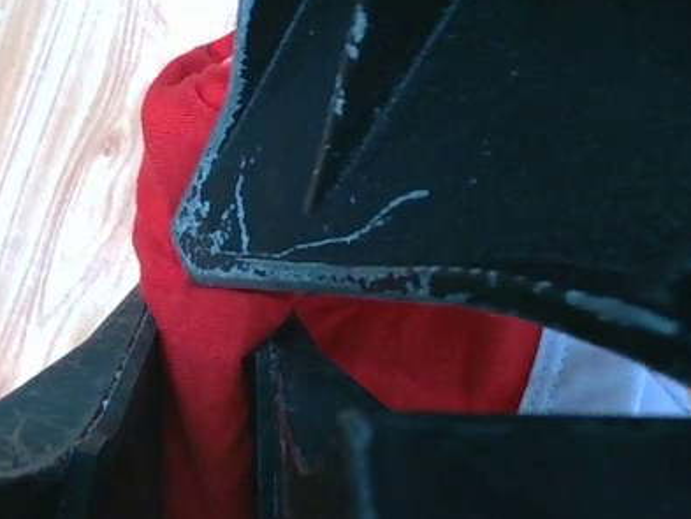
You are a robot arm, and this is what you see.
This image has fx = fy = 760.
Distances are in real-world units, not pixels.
[INFO] the spot at pixel (x=621, y=342)–the spot at pixel (x=491, y=150) distance: 2.4cm
[INFO] the spot at pixel (x=331, y=259) to the spot at pixel (x=282, y=326) straight line: 3.2cm
[INFO] more distant of the spot at pixel (x=282, y=326) / the spot at pixel (x=111, y=134): the spot at pixel (x=111, y=134)
[INFO] depth order the spot at pixel (x=331, y=259) vs the spot at pixel (x=231, y=512) - farther: the spot at pixel (x=231, y=512)
[INFO] depth reading for the spot at pixel (x=523, y=83): 6.6cm
[INFO] depth reading for the spot at pixel (x=621, y=342): 5.1cm
[INFO] Distance (the spot at pixel (x=111, y=134), the spot at pixel (x=523, y=83)): 12.7cm
[INFO] distance camera to the spot at pixel (x=491, y=150): 6.9cm
